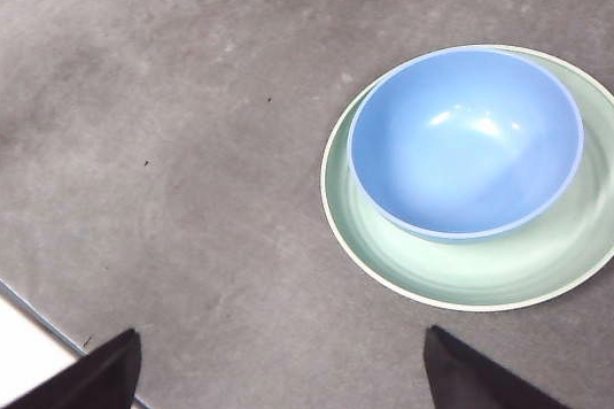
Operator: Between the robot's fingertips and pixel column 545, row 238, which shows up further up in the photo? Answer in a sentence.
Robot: Pixel column 545, row 238 is further up in the photo.
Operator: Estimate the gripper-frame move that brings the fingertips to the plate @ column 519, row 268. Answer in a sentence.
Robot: In the gripper frame, the offset from the fingertips to the plate @ column 519, row 268 is 5.8 in to the right, 2.9 in down and 7.4 in forward.
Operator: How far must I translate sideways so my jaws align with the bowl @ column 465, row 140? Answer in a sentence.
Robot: Compared with the fingertips, the bowl @ column 465, row 140 sits off to the side by 5.2 in to the right.
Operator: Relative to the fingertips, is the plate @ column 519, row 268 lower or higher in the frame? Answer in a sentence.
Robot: In the frame, the plate @ column 519, row 268 appears higher than the fingertips.
